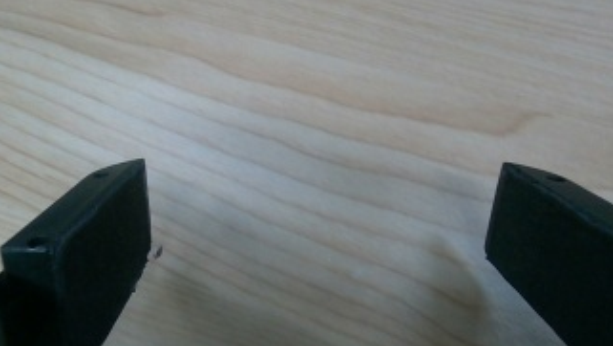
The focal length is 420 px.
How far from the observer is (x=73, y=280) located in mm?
62

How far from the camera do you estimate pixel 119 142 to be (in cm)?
12.6

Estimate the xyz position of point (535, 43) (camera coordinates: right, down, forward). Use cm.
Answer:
(8.0, -4.6, 15.0)

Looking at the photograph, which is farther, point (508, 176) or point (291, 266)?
point (291, 266)

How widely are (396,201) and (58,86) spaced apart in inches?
4.64

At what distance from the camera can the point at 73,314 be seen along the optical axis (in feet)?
0.204

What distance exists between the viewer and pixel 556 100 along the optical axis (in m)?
0.138

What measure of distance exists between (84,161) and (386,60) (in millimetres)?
104

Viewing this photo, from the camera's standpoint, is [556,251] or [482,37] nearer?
[556,251]

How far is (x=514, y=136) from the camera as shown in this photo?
13.1 cm

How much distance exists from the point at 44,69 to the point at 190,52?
5.2 cm

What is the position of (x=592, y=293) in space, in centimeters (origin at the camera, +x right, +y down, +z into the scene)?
(4.6, 1.9, 7.1)

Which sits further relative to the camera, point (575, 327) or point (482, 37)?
point (482, 37)

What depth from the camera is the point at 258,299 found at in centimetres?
10.6

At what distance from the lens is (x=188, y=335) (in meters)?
0.101

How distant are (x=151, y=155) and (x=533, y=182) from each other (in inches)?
3.95

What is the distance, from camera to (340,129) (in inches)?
5.14

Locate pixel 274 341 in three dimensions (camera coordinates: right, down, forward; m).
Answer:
(-0.008, 0.041, 0.101)

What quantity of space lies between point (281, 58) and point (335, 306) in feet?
0.277

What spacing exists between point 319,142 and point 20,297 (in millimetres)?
88

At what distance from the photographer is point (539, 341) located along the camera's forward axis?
10.4 centimetres

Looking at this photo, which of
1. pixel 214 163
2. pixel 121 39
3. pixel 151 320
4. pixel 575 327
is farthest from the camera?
pixel 121 39

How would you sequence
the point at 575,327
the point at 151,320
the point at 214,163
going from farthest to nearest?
the point at 214,163 → the point at 151,320 → the point at 575,327
